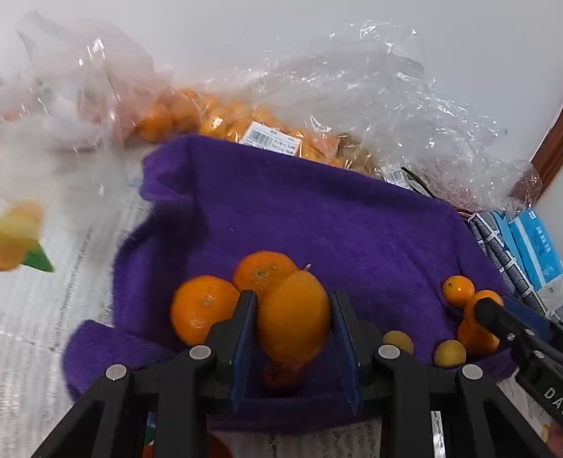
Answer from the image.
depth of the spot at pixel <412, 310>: 216 millimeters
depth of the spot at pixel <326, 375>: 154 millimeters
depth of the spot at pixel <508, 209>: 413 millimeters
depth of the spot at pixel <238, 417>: 100 millimeters
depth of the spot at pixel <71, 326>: 122 millimeters
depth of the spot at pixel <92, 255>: 158 millimeters
